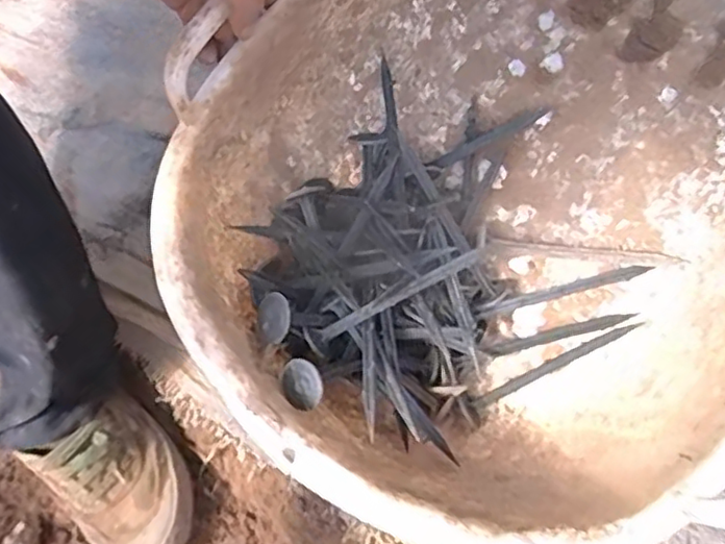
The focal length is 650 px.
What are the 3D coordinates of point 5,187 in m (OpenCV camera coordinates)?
(-0.216, -0.054, 0.407)

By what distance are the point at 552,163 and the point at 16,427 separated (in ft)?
1.71

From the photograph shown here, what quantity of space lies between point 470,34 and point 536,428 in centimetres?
30.4

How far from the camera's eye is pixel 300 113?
0.50 metres

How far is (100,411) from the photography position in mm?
657

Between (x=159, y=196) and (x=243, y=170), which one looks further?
(x=243, y=170)

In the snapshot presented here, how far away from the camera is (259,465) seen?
2.108 ft

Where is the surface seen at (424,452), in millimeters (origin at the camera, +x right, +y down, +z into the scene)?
(47, 128, 497)

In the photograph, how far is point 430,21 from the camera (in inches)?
18.99

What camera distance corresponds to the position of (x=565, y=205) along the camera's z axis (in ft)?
1.60

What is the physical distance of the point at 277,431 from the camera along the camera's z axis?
397 mm

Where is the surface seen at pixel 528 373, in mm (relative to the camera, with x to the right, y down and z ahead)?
(128, 75, 509)

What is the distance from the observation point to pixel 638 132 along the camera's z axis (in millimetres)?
458

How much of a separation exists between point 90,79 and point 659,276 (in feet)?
2.00

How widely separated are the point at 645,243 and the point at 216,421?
16.63 inches

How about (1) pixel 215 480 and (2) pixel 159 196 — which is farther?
(1) pixel 215 480

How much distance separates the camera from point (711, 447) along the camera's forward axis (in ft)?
1.23

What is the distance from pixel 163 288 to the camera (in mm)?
413

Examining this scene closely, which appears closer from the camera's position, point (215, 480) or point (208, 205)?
point (208, 205)

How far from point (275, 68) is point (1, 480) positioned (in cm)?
55.2

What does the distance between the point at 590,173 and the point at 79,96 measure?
55.1 cm

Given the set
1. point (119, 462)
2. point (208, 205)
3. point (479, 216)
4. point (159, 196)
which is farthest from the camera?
point (119, 462)

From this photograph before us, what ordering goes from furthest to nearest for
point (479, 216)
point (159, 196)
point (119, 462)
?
point (119, 462) → point (479, 216) → point (159, 196)
